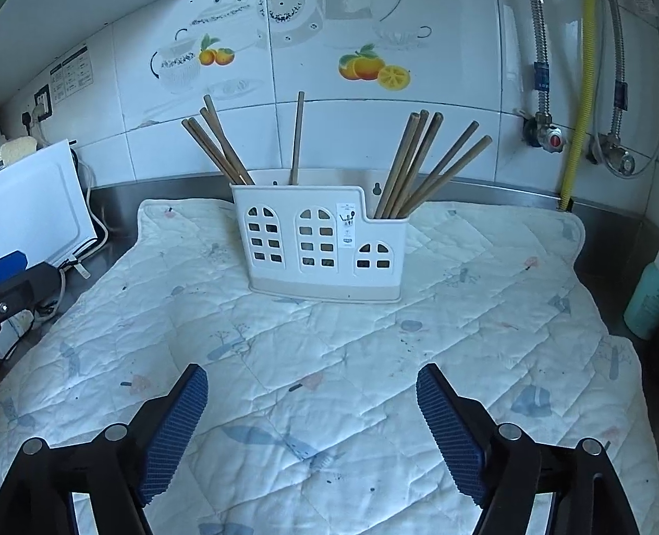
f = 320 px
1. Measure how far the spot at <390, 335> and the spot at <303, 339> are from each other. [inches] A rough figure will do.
4 inches
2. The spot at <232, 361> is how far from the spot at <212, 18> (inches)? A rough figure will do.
20 inches
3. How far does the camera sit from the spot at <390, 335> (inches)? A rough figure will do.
13 inches
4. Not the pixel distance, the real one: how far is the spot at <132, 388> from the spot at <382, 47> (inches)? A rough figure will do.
20 inches
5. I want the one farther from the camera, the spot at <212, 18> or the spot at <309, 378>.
the spot at <212, 18>
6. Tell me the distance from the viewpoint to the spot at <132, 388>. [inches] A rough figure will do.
10 inches
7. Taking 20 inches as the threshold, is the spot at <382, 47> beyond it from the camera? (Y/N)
N
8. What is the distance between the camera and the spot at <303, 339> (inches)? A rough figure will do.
13 inches
